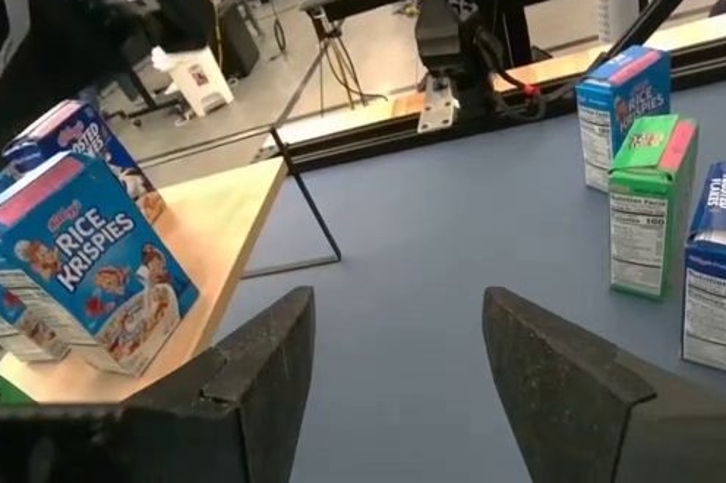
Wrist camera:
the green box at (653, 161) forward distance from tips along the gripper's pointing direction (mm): 206
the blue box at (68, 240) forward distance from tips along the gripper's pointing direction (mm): 153
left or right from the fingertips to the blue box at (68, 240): left
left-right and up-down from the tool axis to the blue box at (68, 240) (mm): 176 left; 46 down
